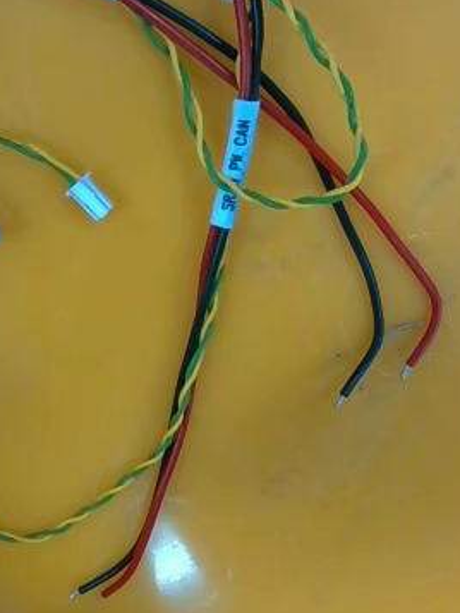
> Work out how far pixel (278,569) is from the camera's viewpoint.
16.8 cm, roughly.
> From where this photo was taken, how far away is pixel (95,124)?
Estimated at 12.8 cm.
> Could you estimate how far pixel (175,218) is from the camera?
Looks like 13.6 cm.
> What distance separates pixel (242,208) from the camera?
Looks like 13.7 cm.
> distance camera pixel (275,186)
About 13.6 cm.
